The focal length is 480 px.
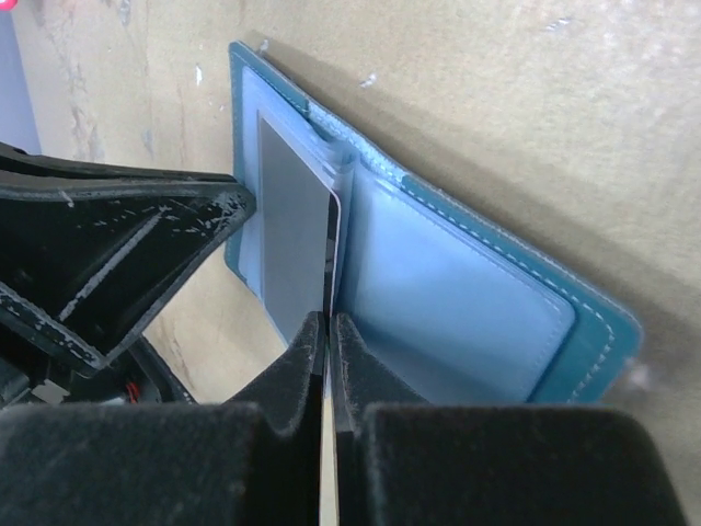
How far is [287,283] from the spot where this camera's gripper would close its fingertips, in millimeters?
31

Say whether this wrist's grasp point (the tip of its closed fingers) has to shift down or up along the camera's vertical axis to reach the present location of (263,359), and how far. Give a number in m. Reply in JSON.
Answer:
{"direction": "down", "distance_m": 0.031}

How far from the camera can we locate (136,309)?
6.60 inches

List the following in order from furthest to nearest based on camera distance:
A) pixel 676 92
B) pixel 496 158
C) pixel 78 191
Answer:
pixel 78 191
pixel 496 158
pixel 676 92

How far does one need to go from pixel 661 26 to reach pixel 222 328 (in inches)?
9.21

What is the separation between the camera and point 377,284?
139 mm

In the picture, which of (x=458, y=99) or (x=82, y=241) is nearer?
(x=458, y=99)

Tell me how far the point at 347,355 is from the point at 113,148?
29.9 centimetres

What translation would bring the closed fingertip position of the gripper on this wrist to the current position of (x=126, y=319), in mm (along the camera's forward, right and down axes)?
(17, -73, 2)

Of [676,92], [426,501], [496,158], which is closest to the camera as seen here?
[426,501]

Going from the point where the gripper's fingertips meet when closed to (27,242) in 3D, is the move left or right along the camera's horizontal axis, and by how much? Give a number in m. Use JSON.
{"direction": "left", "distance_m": 0.094}

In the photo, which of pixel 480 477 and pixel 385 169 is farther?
pixel 385 169

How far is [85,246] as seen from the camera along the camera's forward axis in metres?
0.153

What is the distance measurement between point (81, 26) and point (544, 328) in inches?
13.92

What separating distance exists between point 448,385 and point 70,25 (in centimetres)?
36.3

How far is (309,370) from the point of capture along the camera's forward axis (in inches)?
3.68

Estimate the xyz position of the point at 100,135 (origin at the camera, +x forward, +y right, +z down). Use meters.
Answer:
(0.346, -0.186, -0.095)

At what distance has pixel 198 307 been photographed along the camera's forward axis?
0.285m

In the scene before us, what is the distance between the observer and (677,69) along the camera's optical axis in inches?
3.34

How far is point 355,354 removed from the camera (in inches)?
4.08

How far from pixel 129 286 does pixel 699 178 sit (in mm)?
163

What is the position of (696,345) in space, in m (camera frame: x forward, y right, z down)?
(0.093, 0.067, 0.016)

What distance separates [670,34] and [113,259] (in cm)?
16.0

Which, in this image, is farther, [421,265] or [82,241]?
[82,241]

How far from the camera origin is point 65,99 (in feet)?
1.291

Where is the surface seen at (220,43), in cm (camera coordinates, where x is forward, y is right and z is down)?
(19.1, -5.3, -8.9)

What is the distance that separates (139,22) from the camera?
0.244 m
